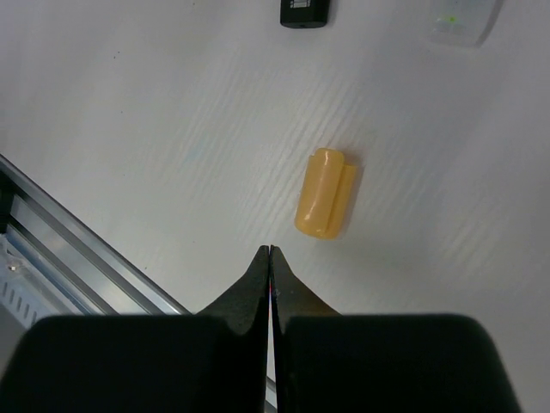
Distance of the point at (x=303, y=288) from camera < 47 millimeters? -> No
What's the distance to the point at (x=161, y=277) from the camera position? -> The estimated depth of the point at (x=161, y=277) from the camera is 231 millimeters.
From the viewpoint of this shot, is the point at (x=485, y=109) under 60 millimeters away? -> No
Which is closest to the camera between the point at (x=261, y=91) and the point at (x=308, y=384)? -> Of the two, the point at (x=261, y=91) and the point at (x=308, y=384), the one nearest the camera is the point at (x=308, y=384).
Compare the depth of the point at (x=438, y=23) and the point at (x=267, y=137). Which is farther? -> Of the pair the point at (x=438, y=23) and the point at (x=267, y=137), the one farther out is the point at (x=267, y=137).
